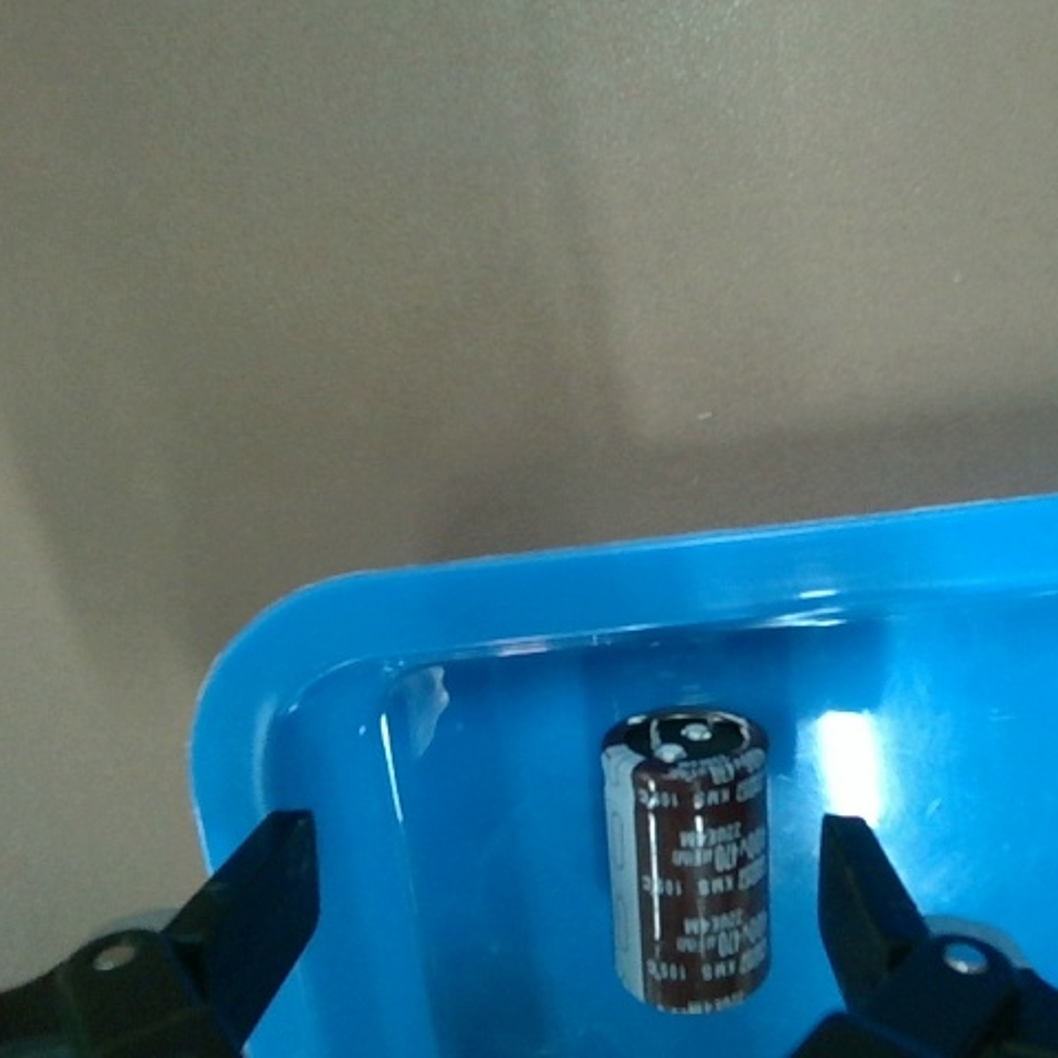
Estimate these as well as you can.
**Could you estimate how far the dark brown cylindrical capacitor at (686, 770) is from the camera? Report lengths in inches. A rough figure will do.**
6 in or so.

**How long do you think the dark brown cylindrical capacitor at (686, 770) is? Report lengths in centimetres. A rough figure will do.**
Looks like 5 cm.

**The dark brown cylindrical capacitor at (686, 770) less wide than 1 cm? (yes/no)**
No

